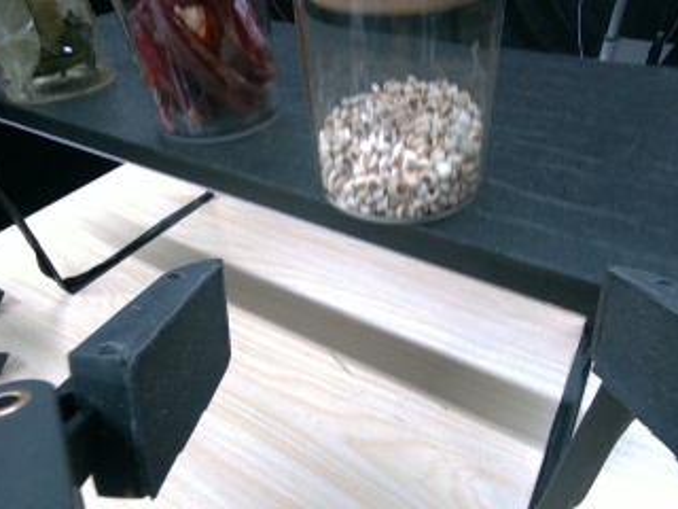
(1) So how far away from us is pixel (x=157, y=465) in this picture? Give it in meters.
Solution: 0.070 m.
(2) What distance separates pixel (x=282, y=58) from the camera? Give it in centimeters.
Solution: 30.7 cm.
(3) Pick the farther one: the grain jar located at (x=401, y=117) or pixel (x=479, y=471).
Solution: Pixel (x=479, y=471).
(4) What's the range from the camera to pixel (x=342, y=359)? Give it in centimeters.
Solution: 38.2 cm.
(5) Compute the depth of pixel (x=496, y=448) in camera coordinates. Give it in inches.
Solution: 12.3 in.
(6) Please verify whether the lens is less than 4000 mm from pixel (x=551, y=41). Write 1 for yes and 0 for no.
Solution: 1
